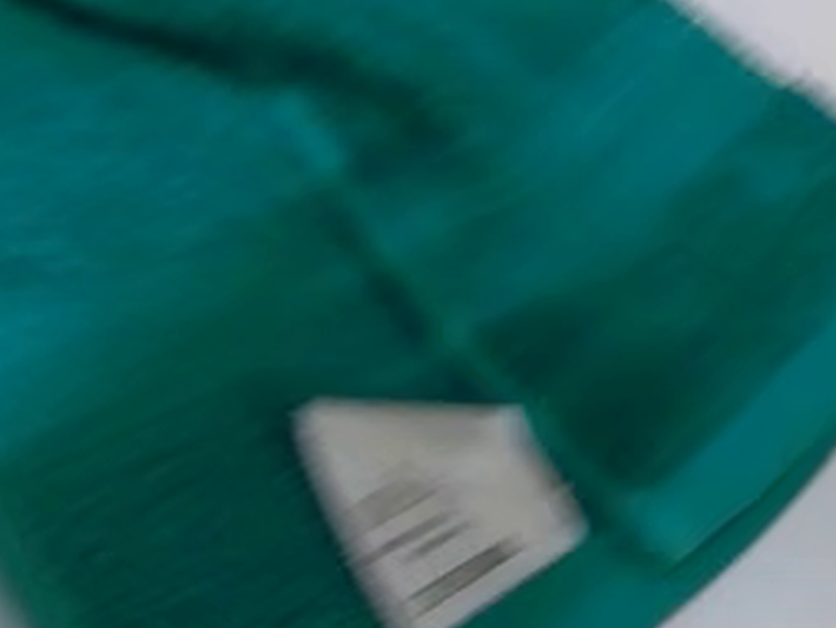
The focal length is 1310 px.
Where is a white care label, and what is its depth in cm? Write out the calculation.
Location: (447, 504)
Edge pixels: (382, 405), (500, 597)
Apparent size = √((500 - 382)² + (597 - 405)²) = 225 px
Actual size ≈ 4.1 cm
Distance from the camera = focal length × actual size / apparent size = 1310 × 4.1 / 225 = 23.9 cm
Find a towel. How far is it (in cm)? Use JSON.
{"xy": [232, 123], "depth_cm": 26.6}
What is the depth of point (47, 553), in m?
0.193
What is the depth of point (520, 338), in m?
0.266
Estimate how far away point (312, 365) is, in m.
0.240
